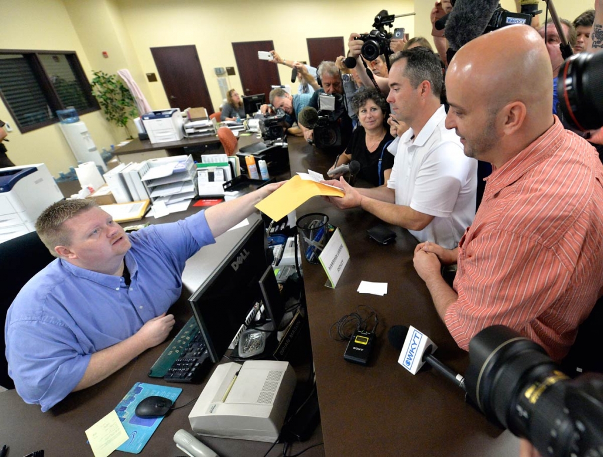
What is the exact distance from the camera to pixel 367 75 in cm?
222

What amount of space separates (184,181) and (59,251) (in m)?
1.47

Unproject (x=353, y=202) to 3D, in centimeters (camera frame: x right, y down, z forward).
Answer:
(26, -13, 147)

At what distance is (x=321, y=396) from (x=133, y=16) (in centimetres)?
855

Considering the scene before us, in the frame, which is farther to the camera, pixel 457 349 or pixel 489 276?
pixel 457 349

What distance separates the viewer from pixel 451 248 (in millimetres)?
1451

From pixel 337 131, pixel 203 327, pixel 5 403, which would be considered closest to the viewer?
pixel 203 327

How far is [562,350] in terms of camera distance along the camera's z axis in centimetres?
83

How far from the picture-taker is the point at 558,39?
6.74 ft

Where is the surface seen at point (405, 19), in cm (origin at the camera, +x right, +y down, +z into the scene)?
(305, -615, 848)

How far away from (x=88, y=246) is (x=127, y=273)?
0.19m

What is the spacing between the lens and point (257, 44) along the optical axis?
7156 mm

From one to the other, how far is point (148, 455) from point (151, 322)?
482mm

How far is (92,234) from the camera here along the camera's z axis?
1.12m

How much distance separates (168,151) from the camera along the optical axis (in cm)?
423

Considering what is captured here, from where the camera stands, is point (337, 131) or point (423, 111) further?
point (337, 131)

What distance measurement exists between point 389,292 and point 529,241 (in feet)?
1.68

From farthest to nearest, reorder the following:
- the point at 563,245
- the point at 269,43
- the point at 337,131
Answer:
the point at 269,43 → the point at 337,131 → the point at 563,245

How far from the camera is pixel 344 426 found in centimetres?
70

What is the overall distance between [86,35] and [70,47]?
490 millimetres

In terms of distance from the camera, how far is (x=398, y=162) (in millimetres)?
1631

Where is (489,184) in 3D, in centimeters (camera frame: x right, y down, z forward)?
(55, -13, 85)

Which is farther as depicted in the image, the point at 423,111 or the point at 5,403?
the point at 423,111
